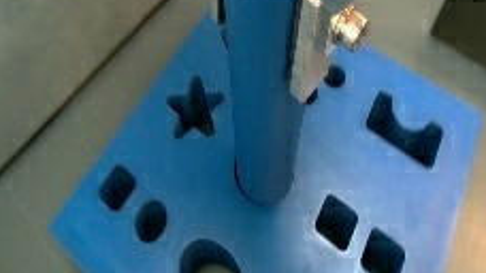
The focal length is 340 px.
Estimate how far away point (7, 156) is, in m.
0.298
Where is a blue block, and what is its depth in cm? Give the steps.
Location: (352, 261)
Opposite edges: (94, 166), (447, 256)
Apparent span = √((447 - 94)² + (256 - 166)²) = 364 px
Physical span ≈ 24.2 cm
Depth = focal length · physical span / apparent span = 340 · 24.2 / 364 = 22.6 cm
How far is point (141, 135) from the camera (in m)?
0.253
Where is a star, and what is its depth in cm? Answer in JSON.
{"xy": [192, 109], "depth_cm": 28.6}
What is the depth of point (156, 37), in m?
0.367
